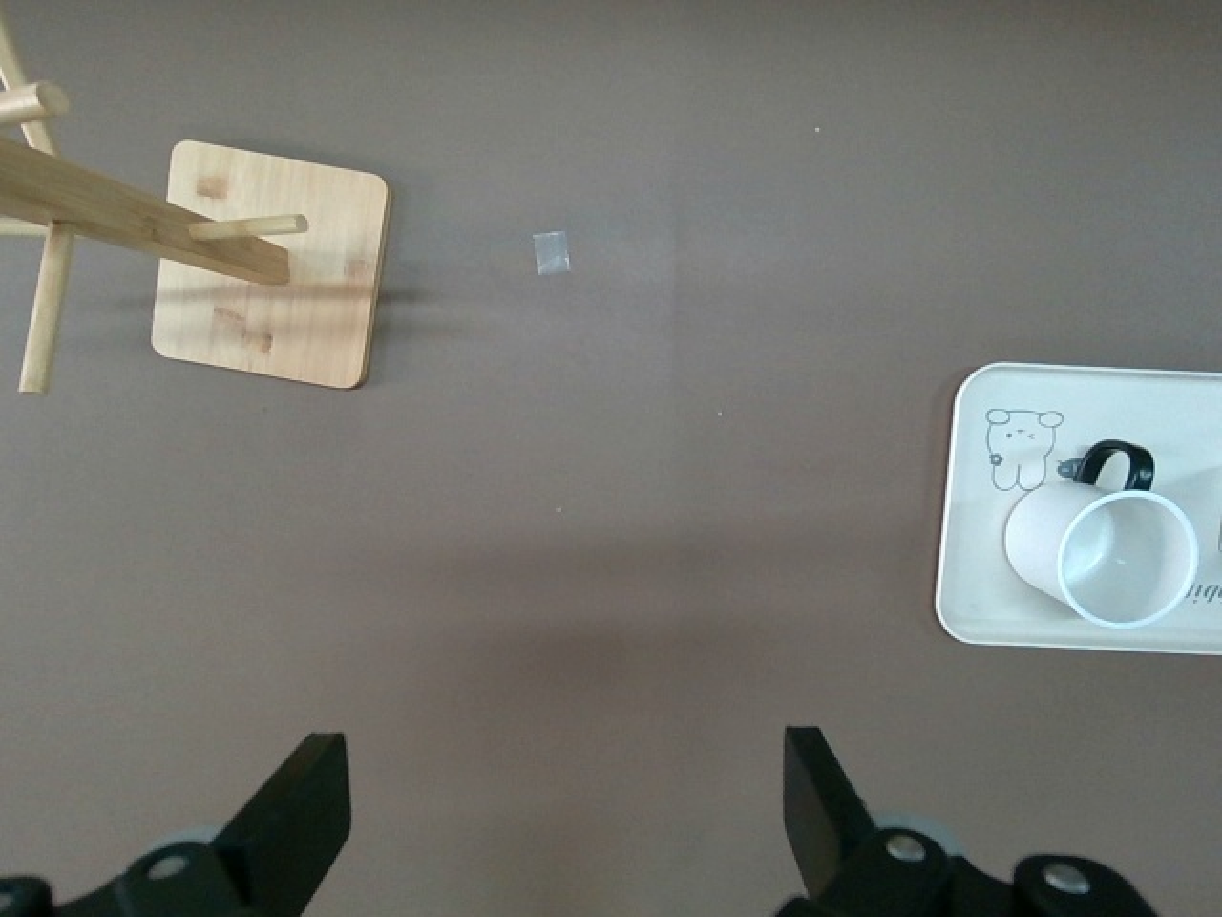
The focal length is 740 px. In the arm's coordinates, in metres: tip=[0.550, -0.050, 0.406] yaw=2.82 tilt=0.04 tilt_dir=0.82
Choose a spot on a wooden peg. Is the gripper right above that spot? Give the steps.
Wooden peg: at (58, 253)
Spot straight below the gripper: (613, 480)
Offset right in the image: about -0.233 m
Offset up in the image: about 0.139 m
Image right, in the arm's axes = (cos(yaw), sin(yaw)) = (cos(2.82), sin(2.82)) = (-0.949, 0.316)
Image up, in the arm's axes = (-sin(yaw), cos(yaw)) = (-0.316, -0.949)
Move = offset right * image right + offset up * image up = -0.233 * (-0.949, 0.316) + 0.139 * (-0.316, -0.949) = (0.177, -0.206) m
Target = tip + move = (0.550, -0.050) + (0.177, -0.206) = (0.727, -0.256) m
Length of the move = sqrt(0.177^2 + (-0.206)^2) = 0.272 m
Lined up (within 0.02 m)? 0.272 >= 0.02, so no
